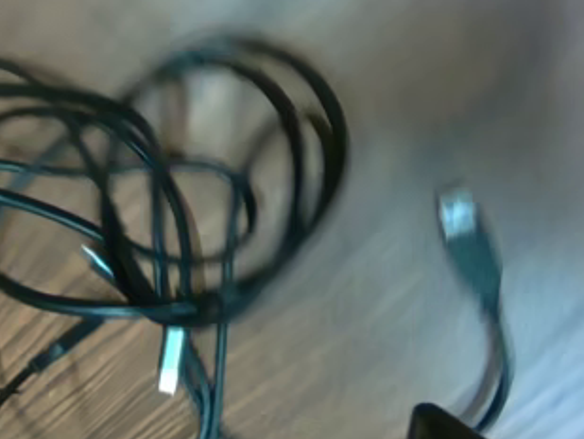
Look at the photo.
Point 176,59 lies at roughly 24.2 cm from the camera.
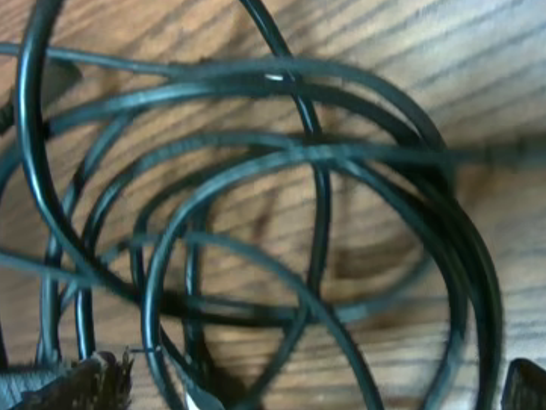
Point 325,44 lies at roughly 15.9 cm from the camera.
